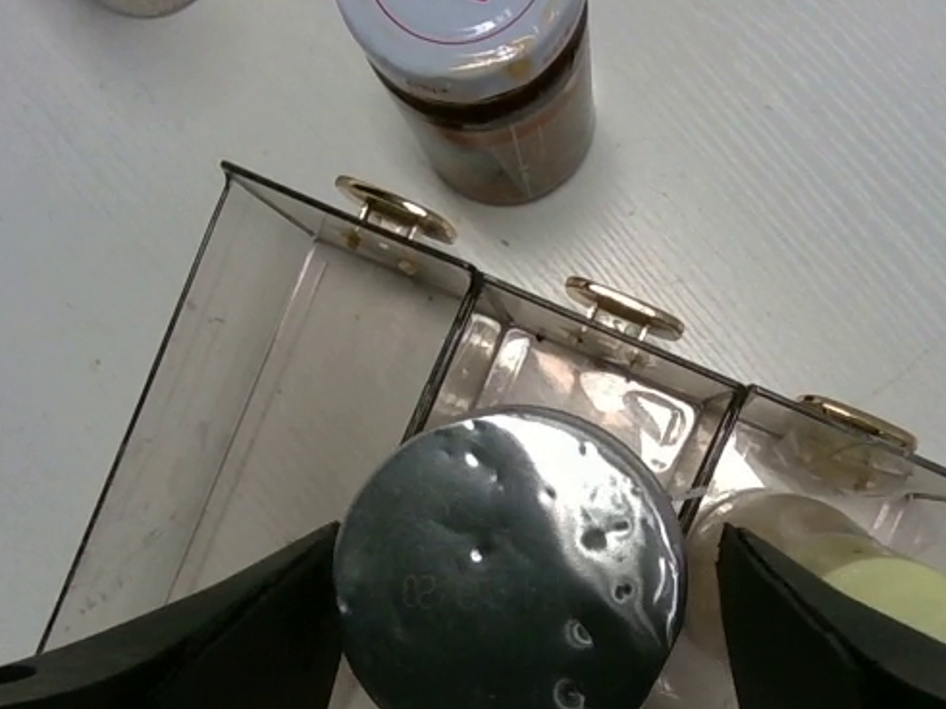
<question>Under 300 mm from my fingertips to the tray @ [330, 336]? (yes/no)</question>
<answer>Yes.</answer>
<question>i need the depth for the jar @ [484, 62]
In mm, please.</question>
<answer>177</answer>
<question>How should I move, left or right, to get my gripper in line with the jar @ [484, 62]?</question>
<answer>left</answer>
